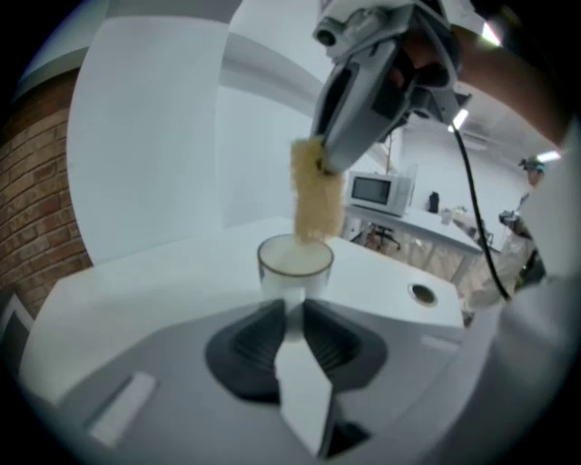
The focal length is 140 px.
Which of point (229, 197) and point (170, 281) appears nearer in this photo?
point (170, 281)

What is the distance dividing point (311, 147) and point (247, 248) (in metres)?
0.281

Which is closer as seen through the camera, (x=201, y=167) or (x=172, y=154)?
(x=172, y=154)

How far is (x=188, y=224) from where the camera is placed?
34.7 centimetres

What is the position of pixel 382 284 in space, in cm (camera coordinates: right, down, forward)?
(17.3, 10.0, 22.1)

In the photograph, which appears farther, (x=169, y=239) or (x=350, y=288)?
(x=169, y=239)

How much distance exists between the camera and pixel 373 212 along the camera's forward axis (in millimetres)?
856

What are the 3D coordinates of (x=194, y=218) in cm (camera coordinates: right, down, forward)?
(-28.4, -4.0, 35.5)

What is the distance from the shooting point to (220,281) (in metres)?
0.208

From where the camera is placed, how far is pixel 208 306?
159 millimetres

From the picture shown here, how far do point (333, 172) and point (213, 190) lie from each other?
38.3 cm

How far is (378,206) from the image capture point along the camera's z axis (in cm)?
85.1

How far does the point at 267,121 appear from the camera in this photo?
0.583 meters

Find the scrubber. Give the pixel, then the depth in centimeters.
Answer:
(315, 202), 10.8 centimeters

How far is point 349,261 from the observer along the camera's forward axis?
29.5cm

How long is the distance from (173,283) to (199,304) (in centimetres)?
7.2

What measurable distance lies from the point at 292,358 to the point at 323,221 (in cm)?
15.3

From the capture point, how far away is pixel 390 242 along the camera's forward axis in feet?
6.745
